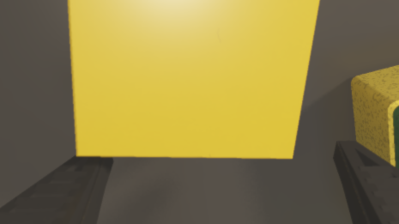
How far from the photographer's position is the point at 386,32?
14.3cm

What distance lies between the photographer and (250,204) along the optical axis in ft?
0.554

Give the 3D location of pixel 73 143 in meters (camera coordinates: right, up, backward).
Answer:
(-0.048, -0.012, -0.152)

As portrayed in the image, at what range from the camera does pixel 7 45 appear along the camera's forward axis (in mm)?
136

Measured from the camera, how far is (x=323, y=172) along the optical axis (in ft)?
0.542

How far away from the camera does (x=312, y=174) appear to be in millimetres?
165

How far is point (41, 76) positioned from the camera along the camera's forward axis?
141 mm

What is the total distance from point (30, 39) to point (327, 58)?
0.107 m

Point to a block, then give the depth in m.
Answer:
(190, 51), 0.086 m

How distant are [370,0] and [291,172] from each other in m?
0.076

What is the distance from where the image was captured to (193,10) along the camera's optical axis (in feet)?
0.272

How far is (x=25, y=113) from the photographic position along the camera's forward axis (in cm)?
14.6

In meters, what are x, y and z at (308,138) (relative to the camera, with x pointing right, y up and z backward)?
(0.046, -0.011, -0.158)
